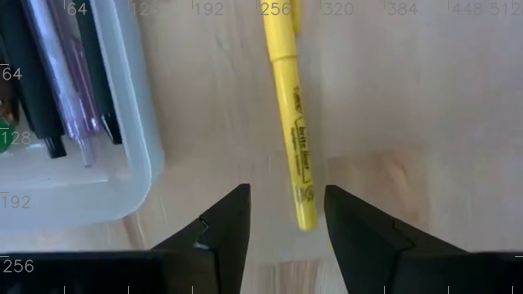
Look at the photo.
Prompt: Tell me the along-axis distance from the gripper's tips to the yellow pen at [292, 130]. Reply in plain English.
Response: Estimated 0.7 centimeters.

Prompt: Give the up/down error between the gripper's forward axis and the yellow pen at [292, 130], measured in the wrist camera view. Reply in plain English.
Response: About 2.6 centimeters up.

